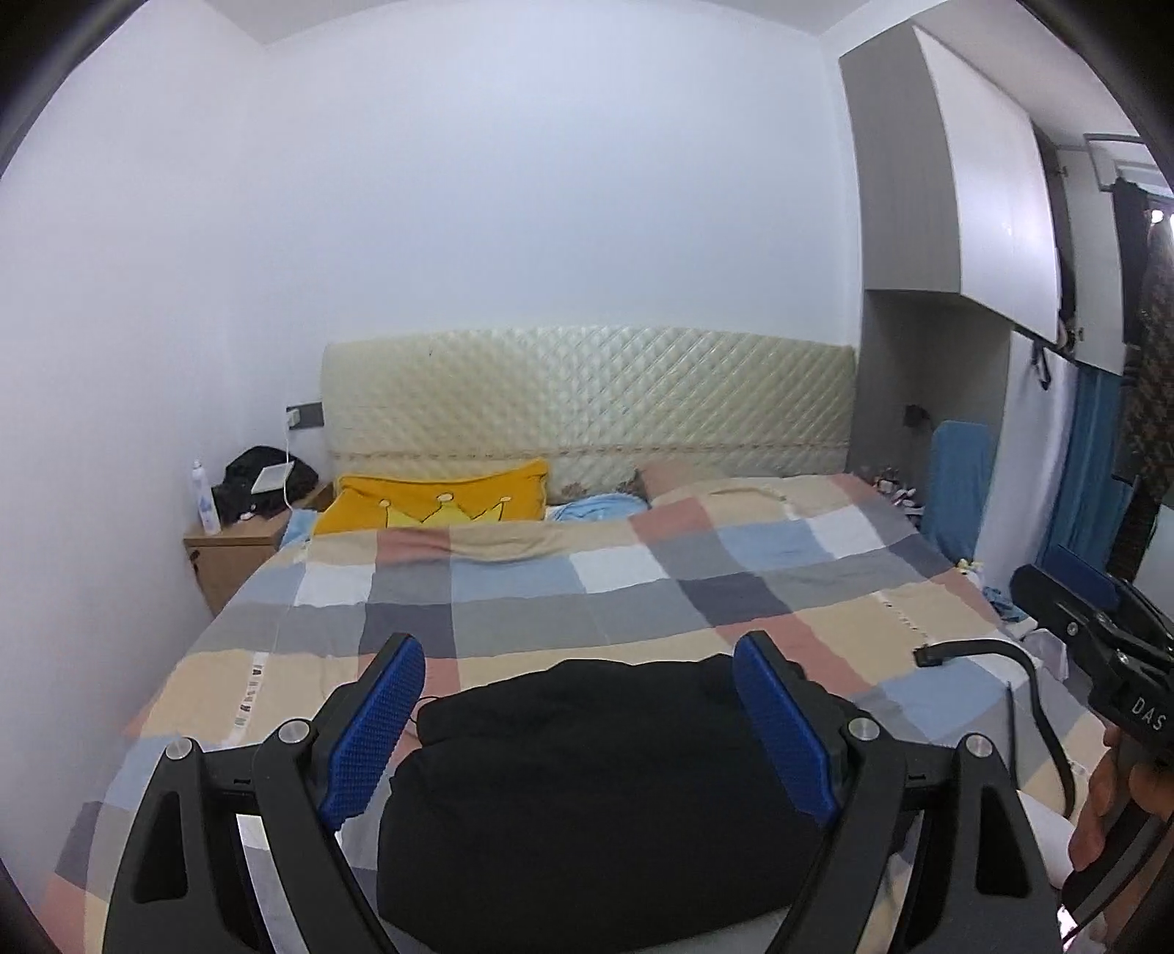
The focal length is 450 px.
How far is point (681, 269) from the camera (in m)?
1.252
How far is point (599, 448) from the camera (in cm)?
134.8
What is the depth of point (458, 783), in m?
0.342
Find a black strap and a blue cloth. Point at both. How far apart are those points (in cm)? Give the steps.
Black strap: at (935, 654), depth ~ 62.3 cm
Blue cloth: at (605, 505), depth ~ 124.9 cm
Difference across the image ~ 66.6 cm
Depth difference = 124.9 - 62.3 = 62.6 cm
Distance = sqrt(difference across the image**2 + depth difference**2) = sqrt(66.6**2 + 62.6**2) = 91.4 cm
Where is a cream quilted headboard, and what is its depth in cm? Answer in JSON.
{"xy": [596, 402], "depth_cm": 131.0}
